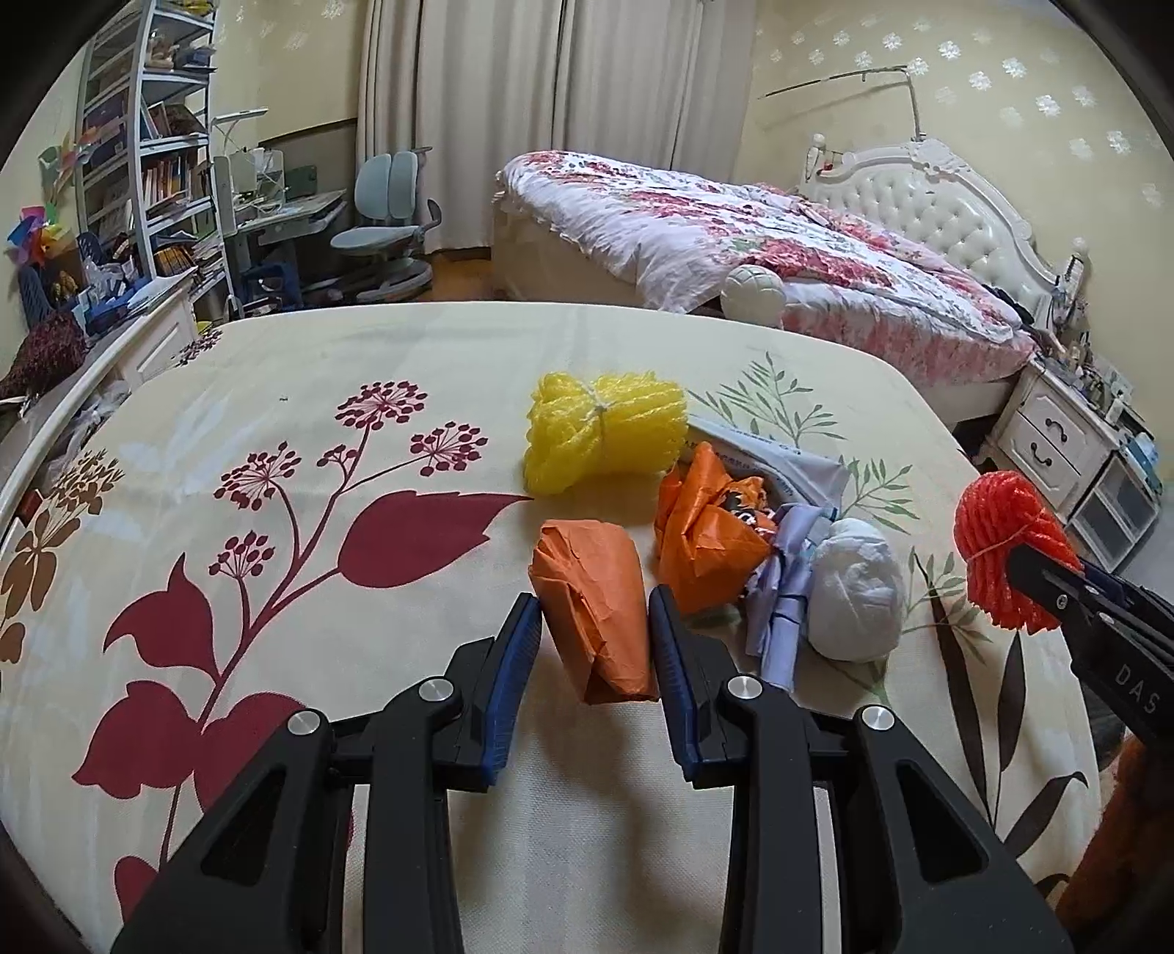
- The floral cloth at (291,525) stays where it is. Does the orange paper wad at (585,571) need to be moved left or right to reach it?
- Left.
- Camera-relative depth: does the floral cloth at (291,525) move closer or farther to get to the orange paper wad?
- Closer.
- To reach the floral cloth at (291,525), does the orange plastic bag at (711,548) need to go left or right, judging by the image?
- Left.
- Compared with 1 cm, is the orange paper wad narrower? True or false?
- False.
